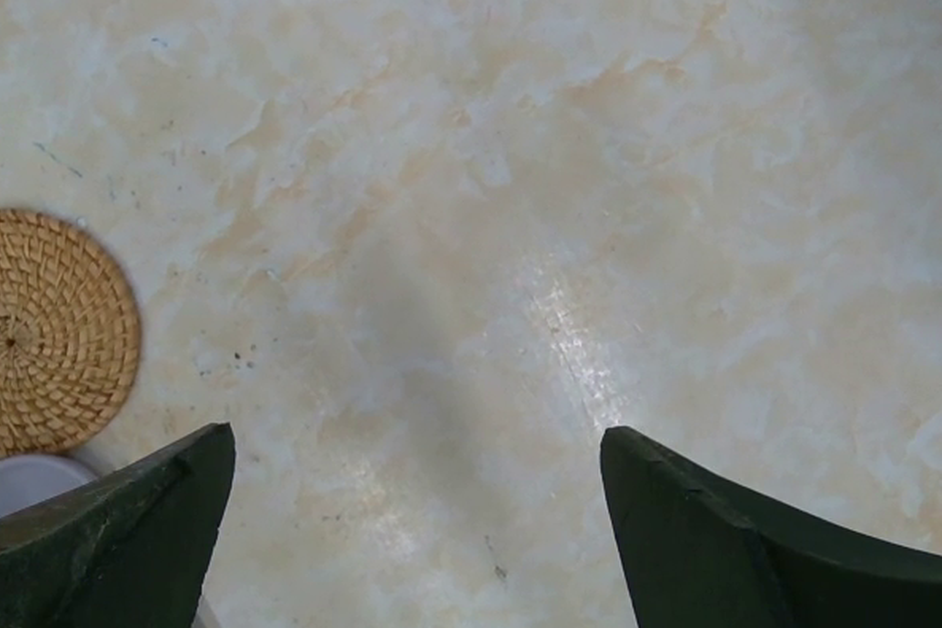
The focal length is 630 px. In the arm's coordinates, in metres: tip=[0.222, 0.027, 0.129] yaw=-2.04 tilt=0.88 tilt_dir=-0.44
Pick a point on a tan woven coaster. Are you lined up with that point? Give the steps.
Tan woven coaster: at (32, 325)
Spot straight below the gripper: (431, 406)
Offset right in the picture ≈ -0.168 m
Offset up in the picture ≈ 0.034 m
Picture right, in the arm's axes = (cos(yaw), sin(yaw)) = (cos(-2.04), sin(-2.04)) = (-0.452, -0.892)
Picture up, in the arm's axes = (-sin(yaw), cos(yaw)) = (0.892, -0.452)
Move = offset right · picture right + offset up · picture up = -0.168 · (-0.452, -0.892) + 0.034 · (0.892, -0.452) = (0.106, 0.134) m
New position = tip + move = (0.222, 0.027) + (0.106, 0.134) = (0.328, 0.161) m
Length of the move = √(0.106² + 0.134²) = 0.171 m
Lined up (within 0.02 m)? 0.171 ≥ 0.02, so no
